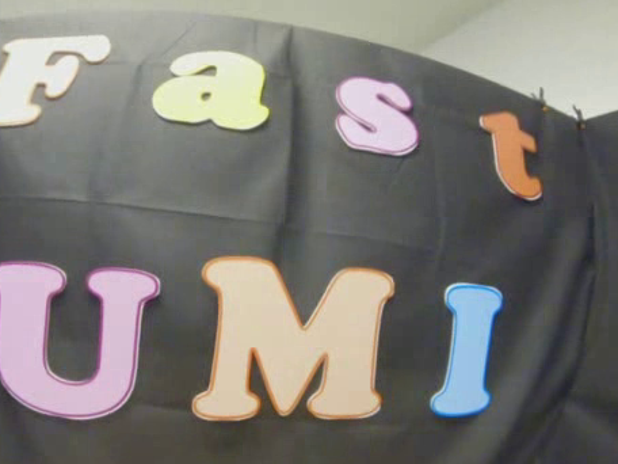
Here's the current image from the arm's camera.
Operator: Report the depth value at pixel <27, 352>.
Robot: It's 595mm away.
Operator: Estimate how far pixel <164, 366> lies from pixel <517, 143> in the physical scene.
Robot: roughly 1067mm
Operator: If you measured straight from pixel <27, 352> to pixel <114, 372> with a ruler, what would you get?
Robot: About 157mm.
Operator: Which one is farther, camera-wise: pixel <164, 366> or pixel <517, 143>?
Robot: My answer is pixel <517, 143>.
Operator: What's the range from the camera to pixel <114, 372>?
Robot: It's 632mm away.
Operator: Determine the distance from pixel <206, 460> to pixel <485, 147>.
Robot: About 1010mm.
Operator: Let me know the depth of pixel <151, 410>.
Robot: About 634mm.
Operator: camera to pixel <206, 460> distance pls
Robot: That's 638mm.
